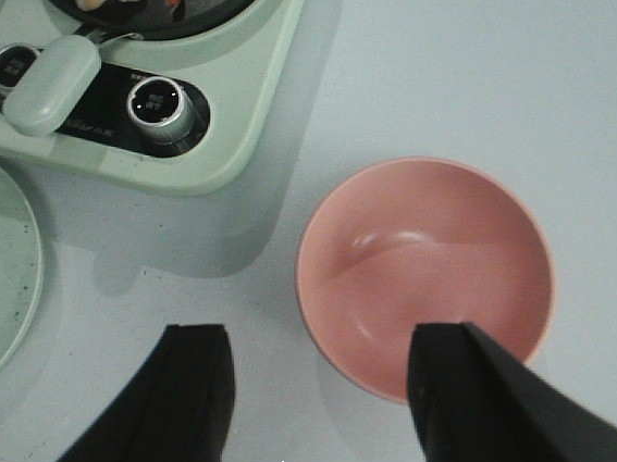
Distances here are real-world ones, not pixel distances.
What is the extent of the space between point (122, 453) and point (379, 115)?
1.076ft

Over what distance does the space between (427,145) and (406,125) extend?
2.0 centimetres

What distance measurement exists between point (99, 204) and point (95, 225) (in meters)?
0.015

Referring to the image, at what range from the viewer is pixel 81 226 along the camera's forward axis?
36.1cm

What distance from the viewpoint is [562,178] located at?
356 mm

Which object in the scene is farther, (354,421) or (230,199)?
(230,199)

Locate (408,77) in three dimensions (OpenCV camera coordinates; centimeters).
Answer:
(7.2, -11.0, 38.2)

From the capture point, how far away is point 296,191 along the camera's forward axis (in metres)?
0.363

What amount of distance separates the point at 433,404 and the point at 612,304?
291 millimetres

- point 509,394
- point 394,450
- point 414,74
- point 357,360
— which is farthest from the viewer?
point 414,74

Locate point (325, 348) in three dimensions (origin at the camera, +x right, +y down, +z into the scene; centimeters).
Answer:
(0.9, 5.9, 27.3)

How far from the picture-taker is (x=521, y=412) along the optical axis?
79 mm

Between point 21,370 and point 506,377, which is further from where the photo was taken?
point 21,370

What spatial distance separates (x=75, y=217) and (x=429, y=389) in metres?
0.323

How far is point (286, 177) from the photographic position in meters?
0.366

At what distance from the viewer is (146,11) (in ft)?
1.086

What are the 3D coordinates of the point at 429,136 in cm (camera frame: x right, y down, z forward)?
(8.3, -6.5, 36.9)

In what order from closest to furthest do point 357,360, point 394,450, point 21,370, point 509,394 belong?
1. point 509,394
2. point 357,360
3. point 394,450
4. point 21,370

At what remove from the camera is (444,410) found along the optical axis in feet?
0.287

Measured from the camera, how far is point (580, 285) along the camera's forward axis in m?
0.336

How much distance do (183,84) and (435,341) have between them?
0.257 m

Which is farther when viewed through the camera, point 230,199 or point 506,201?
point 230,199

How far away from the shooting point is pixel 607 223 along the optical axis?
346 mm
